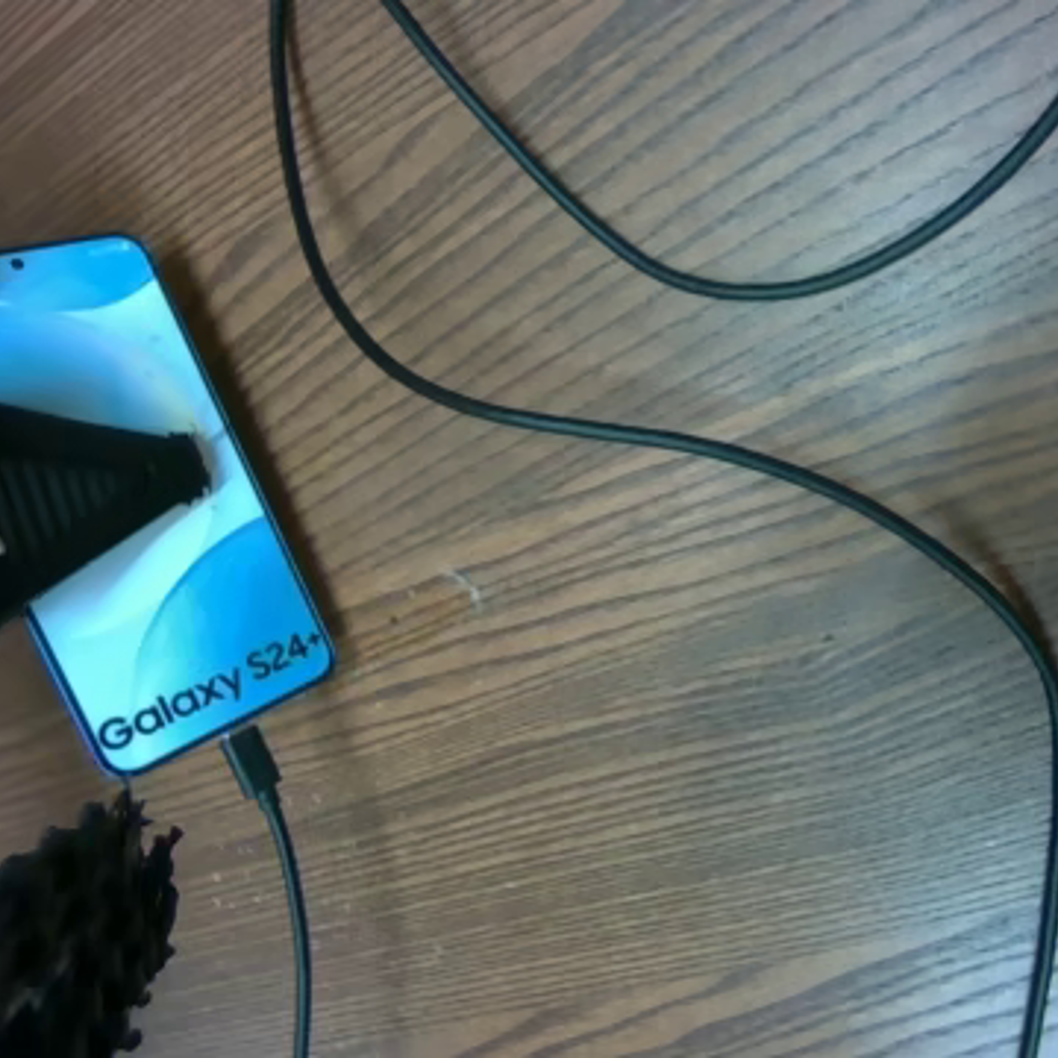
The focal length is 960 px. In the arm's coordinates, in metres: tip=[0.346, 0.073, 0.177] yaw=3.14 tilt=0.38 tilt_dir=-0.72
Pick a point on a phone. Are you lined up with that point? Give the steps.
Phone: pixel (177, 630)
Where the gripper would land: (844, 537)
Offset right in the picture ≈ -0.202 m
Offset up in the picture ≈ -0.036 m
Picture right, in the arm's axes = (cos(yaw), sin(yaw)) = (cos(3.14), sin(3.14)) = (-1.000, 0.002)
Picture up, in the arm's axes = (-sin(yaw), cos(yaw)) = (-0.002, -1.000)
Move = offset right · picture right + offset up · picture up = -0.202 · (-1.000, 0.002) + (-0.036) · (-0.002, -1.000) = (0.202, 0.036) m
New position = tip + move = (0.346, 0.073) + (0.202, 0.036) = (0.548, 0.109) m
Length of the move = √(0.202² + 0.036²) = 0.205 m
Lined up (within 0.02 m)? 0.205 ≥ 0.02, so no
